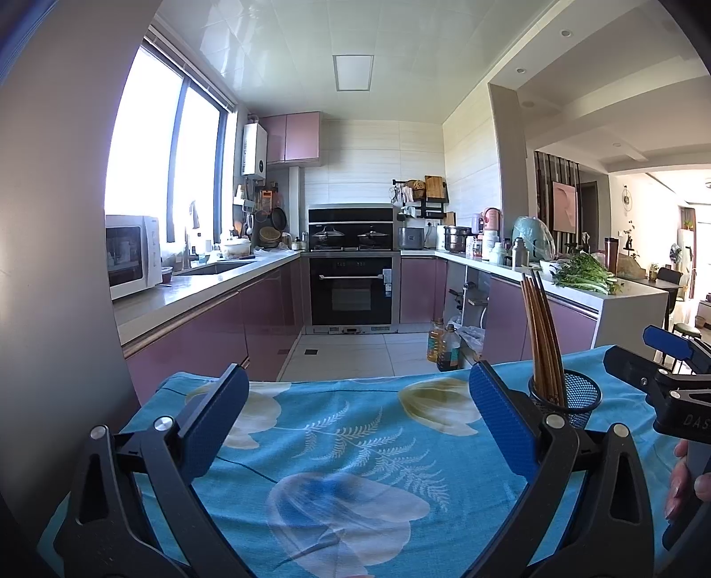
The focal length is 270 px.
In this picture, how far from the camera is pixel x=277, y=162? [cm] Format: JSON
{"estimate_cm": 255}
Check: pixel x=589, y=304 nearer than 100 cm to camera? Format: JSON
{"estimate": true}
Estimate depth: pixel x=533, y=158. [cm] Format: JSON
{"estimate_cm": 281}
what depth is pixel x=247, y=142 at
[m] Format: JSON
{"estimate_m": 2.16}
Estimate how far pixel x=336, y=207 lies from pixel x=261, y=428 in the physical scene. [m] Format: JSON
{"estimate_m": 2.66}
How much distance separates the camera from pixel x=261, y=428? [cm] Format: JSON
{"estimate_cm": 30}
